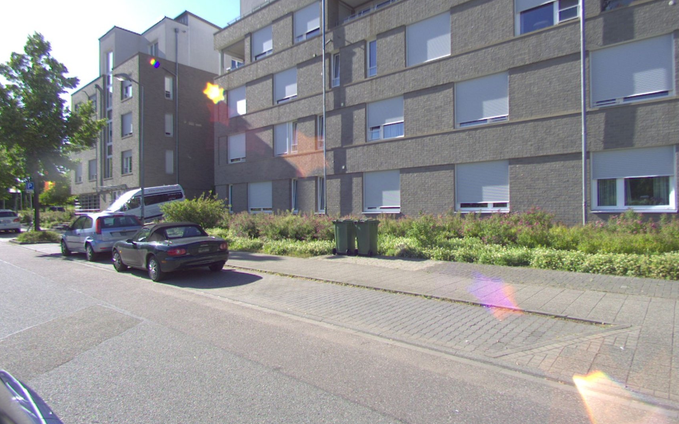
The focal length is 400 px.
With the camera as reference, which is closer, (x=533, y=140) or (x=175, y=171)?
(x=533, y=140)

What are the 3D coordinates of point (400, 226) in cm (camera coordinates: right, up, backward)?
(208, -48, -1349)

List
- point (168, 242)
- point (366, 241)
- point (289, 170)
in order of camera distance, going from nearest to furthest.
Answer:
1. point (168, 242)
2. point (366, 241)
3. point (289, 170)

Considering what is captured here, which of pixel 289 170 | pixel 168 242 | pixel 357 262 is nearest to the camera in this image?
pixel 168 242

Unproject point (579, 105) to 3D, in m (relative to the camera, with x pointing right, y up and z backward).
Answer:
(7.58, 3.26, -12.33)

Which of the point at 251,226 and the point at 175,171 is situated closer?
the point at 251,226

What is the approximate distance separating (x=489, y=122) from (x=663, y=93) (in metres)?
4.98

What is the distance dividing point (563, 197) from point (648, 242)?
382 centimetres

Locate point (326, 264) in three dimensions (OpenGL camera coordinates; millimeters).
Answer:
(-327, -1309, -10152)

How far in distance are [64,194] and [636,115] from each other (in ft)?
166

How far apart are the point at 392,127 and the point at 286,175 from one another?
6696mm

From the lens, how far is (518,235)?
11080 millimetres

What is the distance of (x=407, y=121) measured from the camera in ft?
54.0

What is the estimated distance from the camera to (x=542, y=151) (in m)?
13.0

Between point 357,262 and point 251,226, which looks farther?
point 251,226

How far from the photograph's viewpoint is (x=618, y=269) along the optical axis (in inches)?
319

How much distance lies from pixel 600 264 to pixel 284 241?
9.37 m

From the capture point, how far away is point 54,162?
20626 mm

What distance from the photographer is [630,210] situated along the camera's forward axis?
1045 centimetres

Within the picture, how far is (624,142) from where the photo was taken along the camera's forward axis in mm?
11518

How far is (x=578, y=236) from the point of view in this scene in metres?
10.2

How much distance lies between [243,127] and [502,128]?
15687 mm

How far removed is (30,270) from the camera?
34.5 feet
